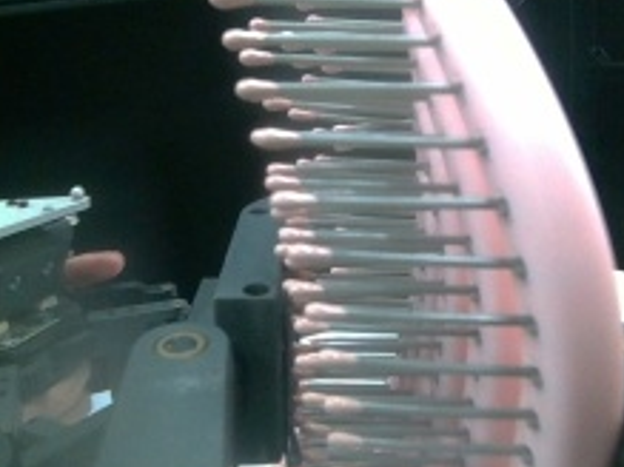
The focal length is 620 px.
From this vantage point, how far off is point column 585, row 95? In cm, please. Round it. 140
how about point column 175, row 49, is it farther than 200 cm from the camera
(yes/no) No
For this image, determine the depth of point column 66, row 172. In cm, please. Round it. 119
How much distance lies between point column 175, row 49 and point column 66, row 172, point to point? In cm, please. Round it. 32
